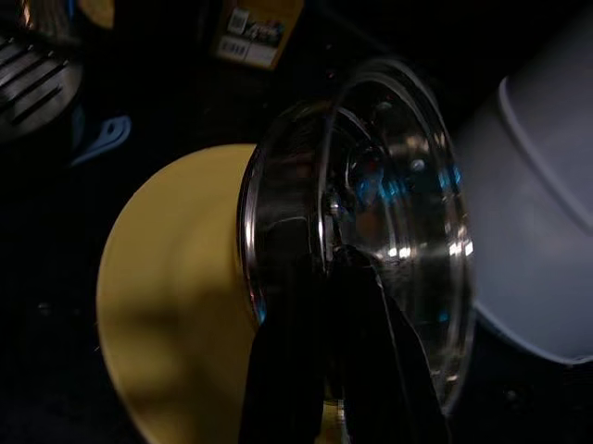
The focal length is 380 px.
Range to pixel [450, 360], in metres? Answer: roughly 0.187 metres
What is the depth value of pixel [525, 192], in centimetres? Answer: roughly 26.9 centimetres
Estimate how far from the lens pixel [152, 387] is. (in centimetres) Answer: roughly 17.0 centimetres
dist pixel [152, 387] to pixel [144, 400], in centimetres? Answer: roughly 0.6 centimetres
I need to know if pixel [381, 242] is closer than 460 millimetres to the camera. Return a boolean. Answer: true
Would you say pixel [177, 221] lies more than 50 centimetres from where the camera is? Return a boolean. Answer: false
